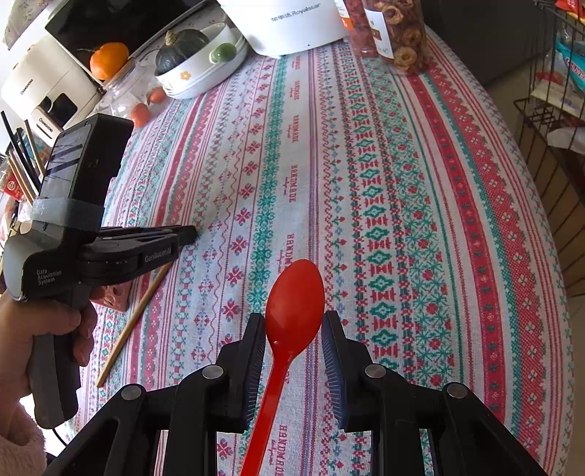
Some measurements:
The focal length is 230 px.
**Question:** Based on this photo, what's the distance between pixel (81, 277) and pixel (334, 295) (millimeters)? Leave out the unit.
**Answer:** 161

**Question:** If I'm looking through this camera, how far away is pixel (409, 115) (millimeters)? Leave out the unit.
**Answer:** 215

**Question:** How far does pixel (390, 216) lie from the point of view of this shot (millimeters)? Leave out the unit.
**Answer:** 186

